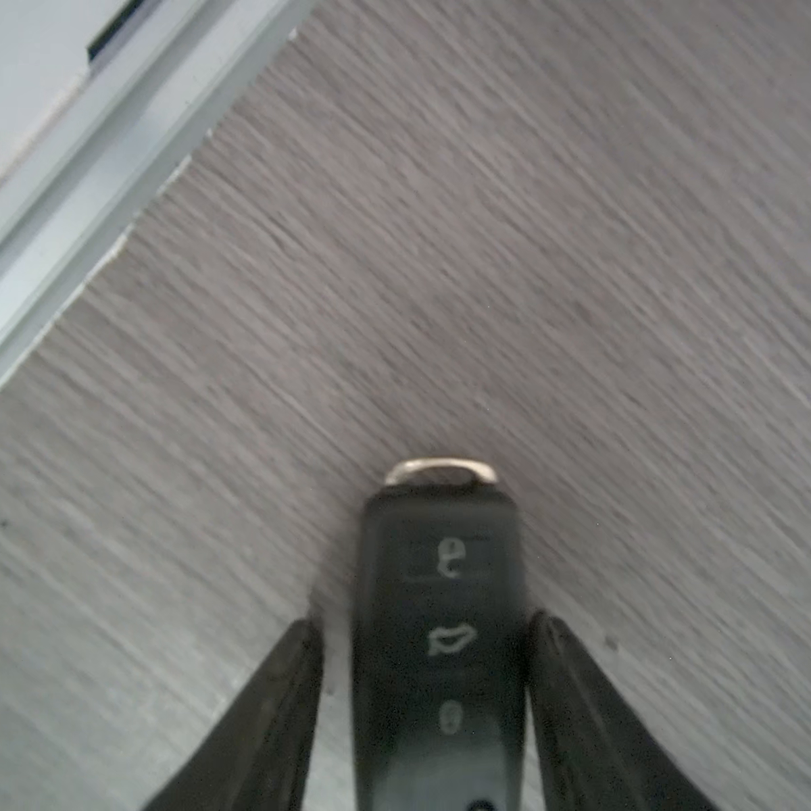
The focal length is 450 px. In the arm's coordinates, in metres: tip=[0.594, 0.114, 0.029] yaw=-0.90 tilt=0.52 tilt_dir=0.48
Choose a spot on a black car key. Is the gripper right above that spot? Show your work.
Black car key: pixel (440, 572)
Where the gripper would land: (417, 647)
Gap right in the picture ≈ 0.003 m
Gap up in the picture ≈ 0.020 m
Picture right, in the arm's axes = (cos(yaw), sin(yaw)) = (cos(-0.90), sin(-0.90)) = (0.622, -0.783)
Picture up, in the arm's axes = (-sin(yaw), cos(yaw)) = (0.783, 0.622)
Move = gap right · picture right + gap up · picture up = 0.003 · (0.622, -0.783) + 0.020 · (0.783, 0.622) = (0.018, 0.010) m
Goal = tip + move = (0.594, 0.114) + (0.018, 0.010) = (0.612, 0.124) m
Distance to move = √(0.018² + 0.010²) = 0.021 m
Lined up (within 0.02 m)? 0.021 ≥ 0.02, so no
